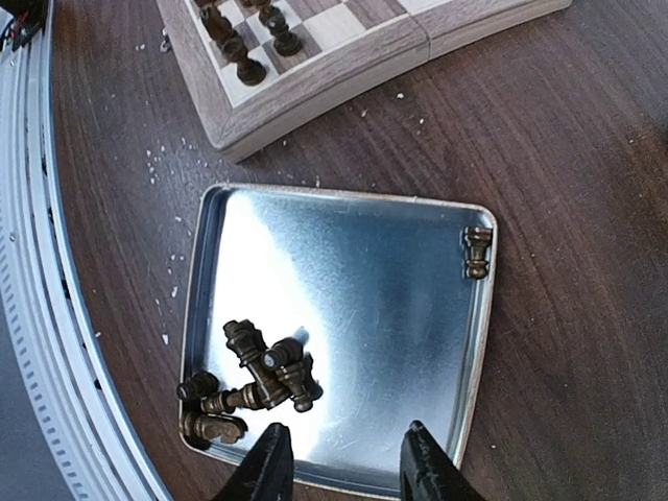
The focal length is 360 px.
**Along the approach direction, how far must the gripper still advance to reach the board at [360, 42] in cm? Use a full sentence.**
The along-axis distance from the fingertips to the board works out to 15.4 cm.

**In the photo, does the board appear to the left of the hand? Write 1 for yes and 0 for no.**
0

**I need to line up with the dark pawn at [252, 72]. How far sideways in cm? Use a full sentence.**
The horizontal offset in the image from the tool tip to the dark pawn at [252, 72] is 5.2 cm left.

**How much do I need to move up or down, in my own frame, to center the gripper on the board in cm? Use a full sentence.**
The end-effector-frame vertical offset from the gripper line to the board comes out to 12.3 cm up.

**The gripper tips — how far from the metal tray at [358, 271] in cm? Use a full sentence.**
The metal tray sits 11.0 cm from the gripper's fingertips.

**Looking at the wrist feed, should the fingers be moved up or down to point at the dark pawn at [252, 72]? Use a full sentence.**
Judging by the wrist camera, the tool tip reaches alignment with the dark pawn at [252, 72] by moving up.

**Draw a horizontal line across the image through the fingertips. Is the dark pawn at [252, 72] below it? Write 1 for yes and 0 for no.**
0.

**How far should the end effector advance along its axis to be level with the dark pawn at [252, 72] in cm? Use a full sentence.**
The gripper's remaining advance to be level with the dark pawn at [252, 72] is 14.6 cm.

